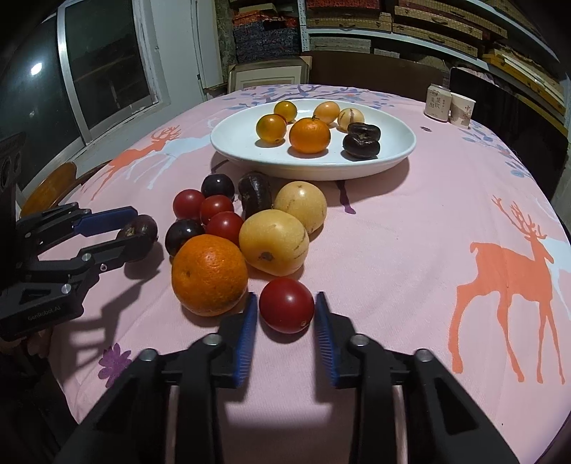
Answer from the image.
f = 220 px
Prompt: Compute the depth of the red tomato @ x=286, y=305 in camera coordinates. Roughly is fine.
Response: Approximately 10 cm.

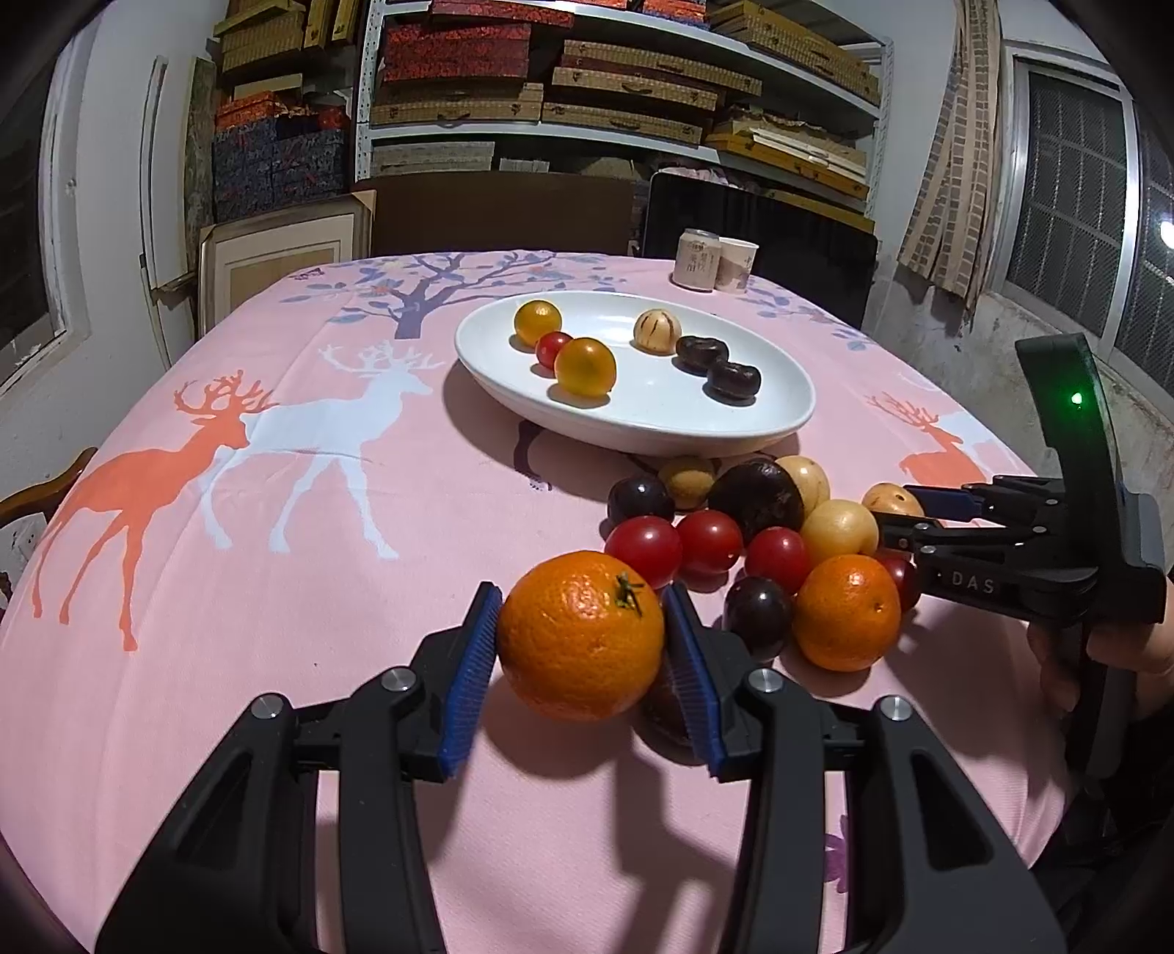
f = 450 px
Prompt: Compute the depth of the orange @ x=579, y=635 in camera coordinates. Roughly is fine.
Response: Approximately 10 cm.

